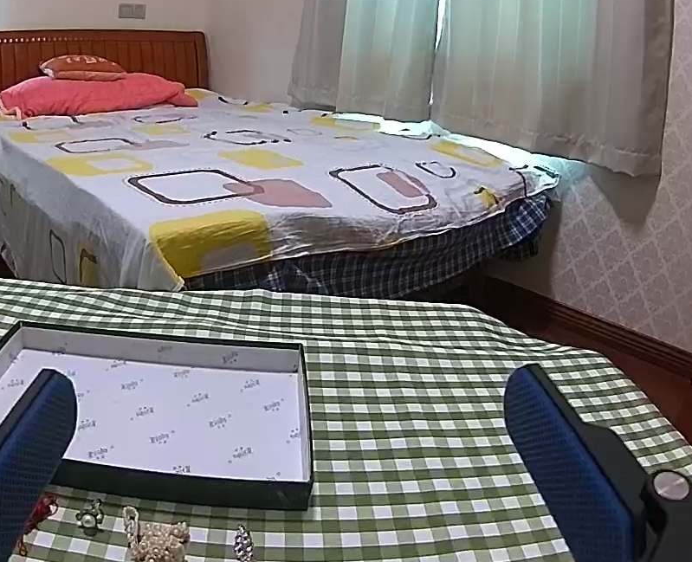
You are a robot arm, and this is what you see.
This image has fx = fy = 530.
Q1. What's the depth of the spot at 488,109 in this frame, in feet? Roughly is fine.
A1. Around 6 ft.

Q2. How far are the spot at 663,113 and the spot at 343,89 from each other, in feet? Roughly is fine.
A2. I'd say 4 ft.

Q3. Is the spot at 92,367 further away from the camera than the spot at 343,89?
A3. no

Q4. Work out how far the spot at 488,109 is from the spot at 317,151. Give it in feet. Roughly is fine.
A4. That's roughly 2 ft.

